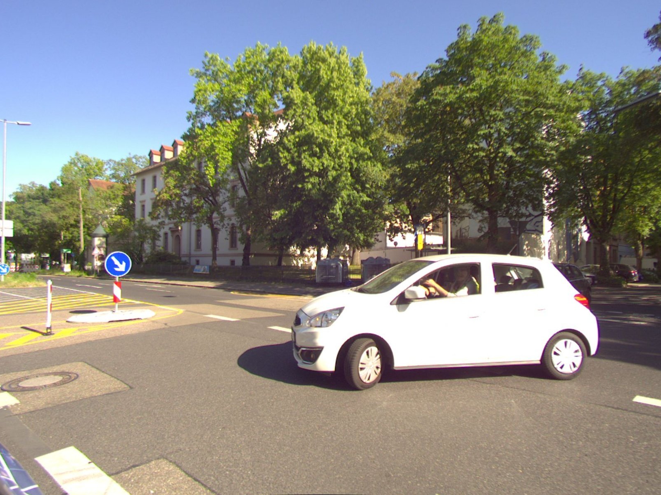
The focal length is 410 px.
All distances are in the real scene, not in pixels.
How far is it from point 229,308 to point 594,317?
9.23 meters

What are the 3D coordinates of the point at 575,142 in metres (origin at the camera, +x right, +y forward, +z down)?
(8.81, 15.02, -3.68)

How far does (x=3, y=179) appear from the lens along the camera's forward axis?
22.4 metres

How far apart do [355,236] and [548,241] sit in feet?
73.9

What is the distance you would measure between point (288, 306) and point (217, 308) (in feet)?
7.31

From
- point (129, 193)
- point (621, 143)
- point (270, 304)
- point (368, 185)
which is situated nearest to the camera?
point (270, 304)

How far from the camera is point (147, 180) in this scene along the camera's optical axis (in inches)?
2209

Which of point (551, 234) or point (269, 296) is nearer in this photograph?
point (269, 296)

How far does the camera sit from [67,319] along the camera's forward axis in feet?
30.3

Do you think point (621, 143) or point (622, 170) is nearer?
point (621, 143)

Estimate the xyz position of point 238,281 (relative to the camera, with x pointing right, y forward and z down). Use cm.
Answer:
(-666, 2947, 235)

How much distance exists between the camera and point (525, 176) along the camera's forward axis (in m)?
18.6

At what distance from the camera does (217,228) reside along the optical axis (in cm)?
4468

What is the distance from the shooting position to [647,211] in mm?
36280

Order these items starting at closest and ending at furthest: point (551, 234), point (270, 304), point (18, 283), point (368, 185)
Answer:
1. point (270, 304)
2. point (18, 283)
3. point (368, 185)
4. point (551, 234)

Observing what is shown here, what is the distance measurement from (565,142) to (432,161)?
4848 mm

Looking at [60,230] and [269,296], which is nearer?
[269,296]

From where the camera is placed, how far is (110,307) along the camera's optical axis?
11.5m

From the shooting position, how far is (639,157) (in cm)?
3186

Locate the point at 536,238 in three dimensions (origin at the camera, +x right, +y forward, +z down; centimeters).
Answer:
(1847, 3728, -76)

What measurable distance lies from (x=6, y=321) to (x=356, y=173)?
2272 cm

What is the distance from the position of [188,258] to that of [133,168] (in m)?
23.5

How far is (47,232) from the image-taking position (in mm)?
52868
